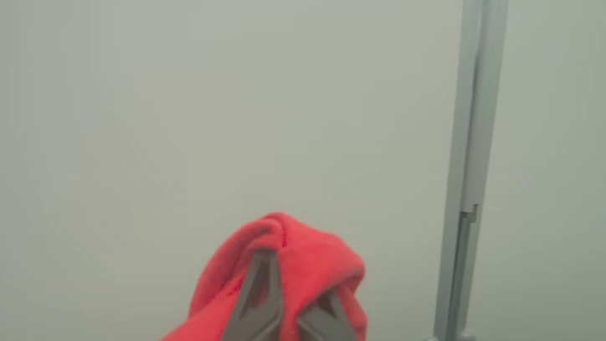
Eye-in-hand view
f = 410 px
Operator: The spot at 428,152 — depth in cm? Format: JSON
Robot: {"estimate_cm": 70.4}
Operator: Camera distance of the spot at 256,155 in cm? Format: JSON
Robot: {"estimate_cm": 66.2}
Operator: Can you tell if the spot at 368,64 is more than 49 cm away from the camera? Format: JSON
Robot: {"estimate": true}
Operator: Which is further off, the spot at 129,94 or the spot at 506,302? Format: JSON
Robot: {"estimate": "spot at 506,302"}
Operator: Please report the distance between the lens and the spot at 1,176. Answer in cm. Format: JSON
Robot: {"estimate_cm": 60.3}
